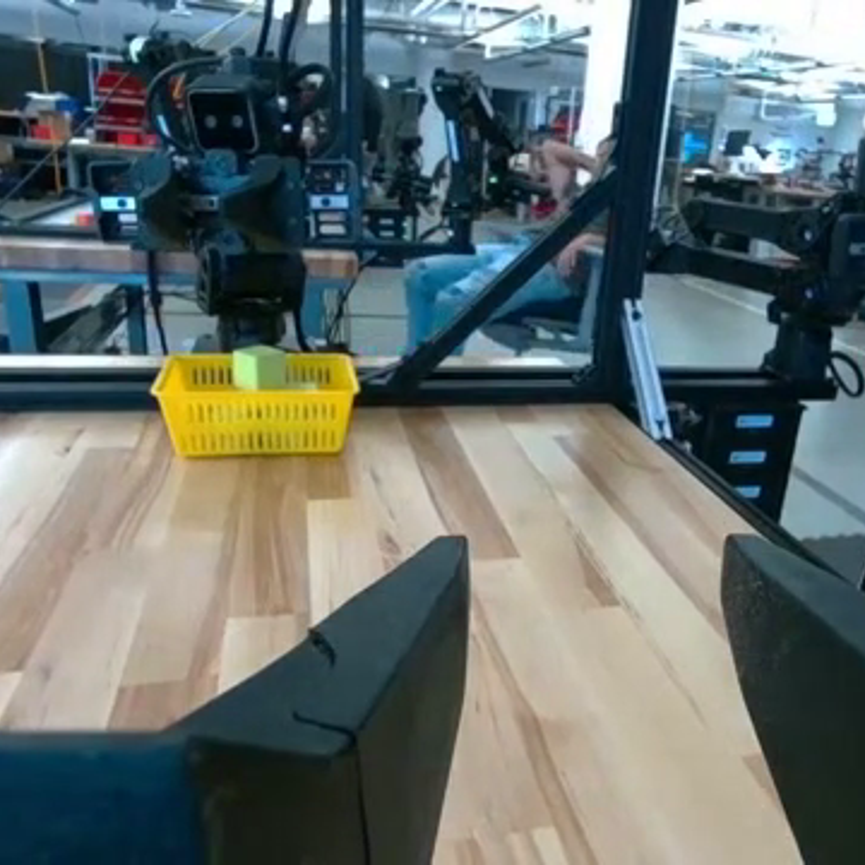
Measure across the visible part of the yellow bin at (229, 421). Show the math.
True size: about 14.3 cm
Edge pixels: (159, 404), (352, 404)
Apparent size = 352 - 159 = 193 px
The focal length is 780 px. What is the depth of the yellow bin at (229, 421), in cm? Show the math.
Distance from the camera = focal length * true size / apparent size = 780 * 14.3 / 193 = 57.8 cm
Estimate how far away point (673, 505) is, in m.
0.60
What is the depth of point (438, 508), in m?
0.57
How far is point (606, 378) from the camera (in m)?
0.83
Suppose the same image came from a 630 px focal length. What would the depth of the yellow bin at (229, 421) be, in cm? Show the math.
Distance from the camera = focal length * true size / apparent size = 630 * 14.3 / 193 = 46.7 cm
